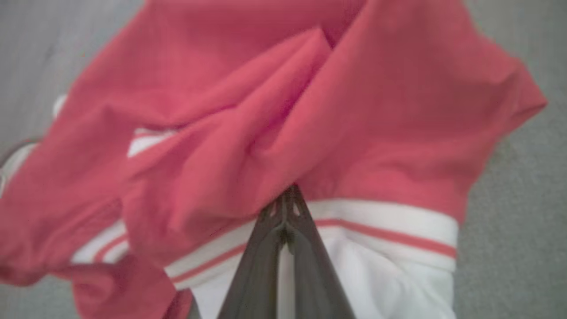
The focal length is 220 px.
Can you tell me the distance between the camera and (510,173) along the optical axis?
0.357ft

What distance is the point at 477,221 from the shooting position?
10.4cm

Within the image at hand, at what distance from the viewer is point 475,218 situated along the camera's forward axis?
0.343 feet

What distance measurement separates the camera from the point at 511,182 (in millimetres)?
108

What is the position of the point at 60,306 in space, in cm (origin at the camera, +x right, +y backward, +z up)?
(-13.2, -11.8, -8.1)

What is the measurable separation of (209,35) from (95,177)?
80 mm

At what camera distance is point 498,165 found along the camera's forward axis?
11.1cm

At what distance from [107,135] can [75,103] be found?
0.76 inches

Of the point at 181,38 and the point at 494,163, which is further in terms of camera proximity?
the point at 494,163

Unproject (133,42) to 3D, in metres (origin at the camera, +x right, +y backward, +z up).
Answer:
(-0.062, -0.087, 0.053)

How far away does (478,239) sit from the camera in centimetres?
10.2

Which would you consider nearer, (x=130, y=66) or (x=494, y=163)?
(x=130, y=66)

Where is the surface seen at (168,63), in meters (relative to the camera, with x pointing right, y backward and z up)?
(-0.050, -0.093, 0.046)

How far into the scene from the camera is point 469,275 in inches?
3.86

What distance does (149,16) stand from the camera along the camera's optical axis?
85mm

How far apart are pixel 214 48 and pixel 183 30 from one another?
0.014 meters

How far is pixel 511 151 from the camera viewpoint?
11.2cm

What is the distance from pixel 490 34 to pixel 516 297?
16.0cm

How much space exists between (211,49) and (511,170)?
16.1 cm
